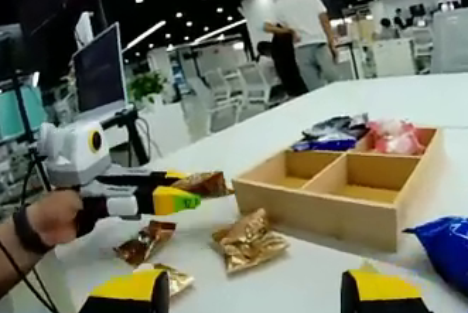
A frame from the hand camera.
Which of the monitor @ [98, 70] or the brown packet @ [246, 242] could be slid left, as the camera sees it, without getting any closer to the other?
A. the monitor B. the brown packet
Answer: A
Suppose a tracker confused the two and placed the brown packet @ [246, 242] at the monitor's location. In the image, is its error toward the right or left?
A. right B. left
Answer: B
In a right-to-left scan of the image, is the wooden tray @ [359, 214] met after or before the midpoint?
A. before B. after
Answer: A
If this were one lens of a stereo pair, which would show the larger disparity between left and right images: the brown packet @ [246, 242] or the monitor?
A. the brown packet B. the monitor
Answer: A
If you cut the photo in half but wanted to keep the part of the wooden tray @ [359, 214], which half would you keep, right or left?
A. right B. left
Answer: A
A robot must accept the correct claim about distance to the camera. Which does it accept: the brown packet @ [246, 242] is nearer or the monitor is nearer?
A. the brown packet is nearer B. the monitor is nearer
Answer: A
